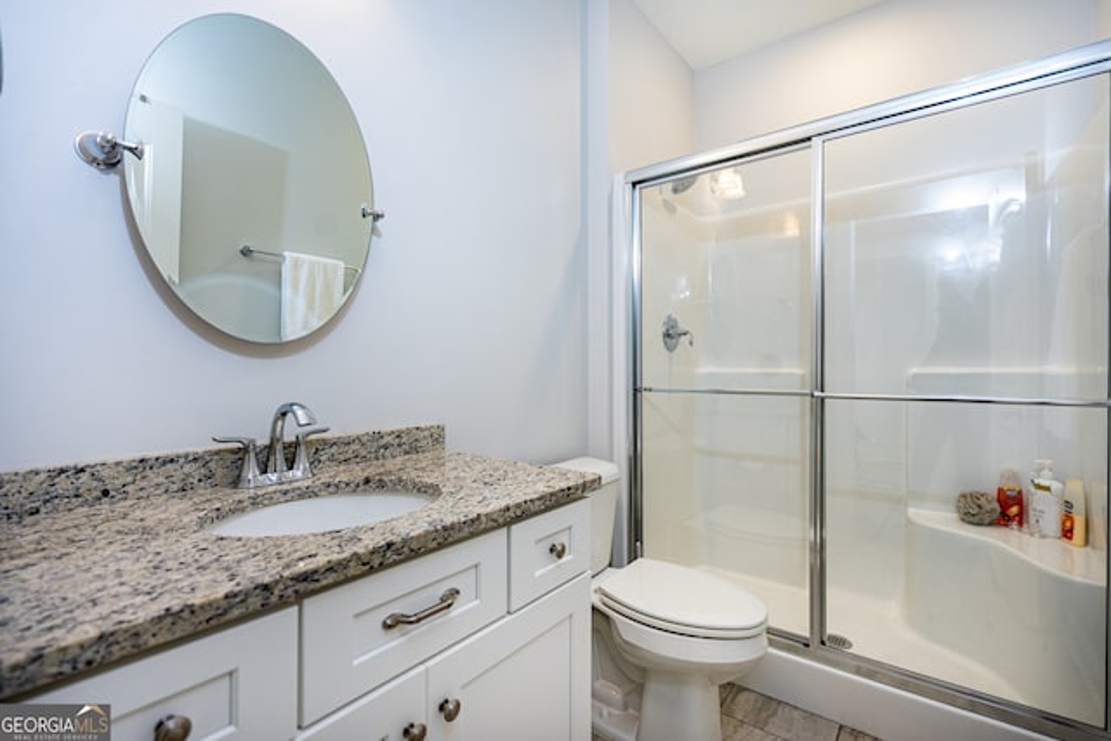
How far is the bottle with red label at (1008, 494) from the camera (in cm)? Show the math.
Edge pixels: (1007, 468), (1015, 528)
True span: about 21.0 cm
Apparent span = sqrt((1015 - 1007)^2 + (528 - 468)^2) = 61 px
Focal length: about 500 px
Depth = focal length * true span / apparent span = 500 * 21.0 / 61 = 172.1 cm
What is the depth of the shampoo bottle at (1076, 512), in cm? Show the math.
Edge pixels: (1074, 478), (1074, 545)
True span: about 20.3 cm
Apparent span = 545 - 478 = 67 px
Depth = focal length * true span / apparent span = 500 * 20.3 / 67 = 151.5 cm
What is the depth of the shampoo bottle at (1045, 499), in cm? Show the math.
Edge pixels: (1047, 460), (1043, 537)
True span: about 25.0 cm
Apparent span = sqrt((1047 - 1043)^2 + (537 - 460)^2) = 77 px
Depth = focal length * true span / apparent span = 500 * 25.0 / 77 = 162.3 cm
